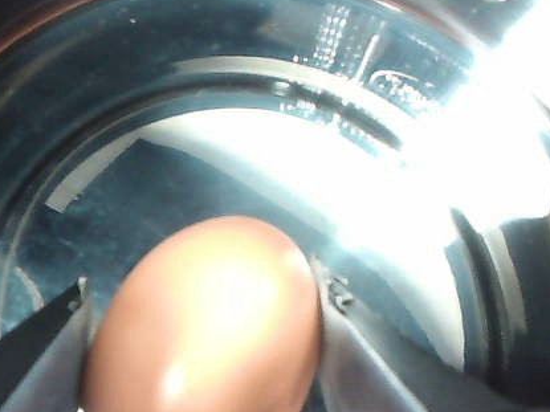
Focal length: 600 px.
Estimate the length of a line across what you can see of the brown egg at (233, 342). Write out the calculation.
True size ≈ 4.7 cm
Edge pixels: (82, 393), (319, 313)
Size in the image = √((319 − 82)² + (393 − 313)²) = 250 px
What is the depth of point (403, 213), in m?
0.175
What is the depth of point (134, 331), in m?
0.108
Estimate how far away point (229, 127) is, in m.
0.181
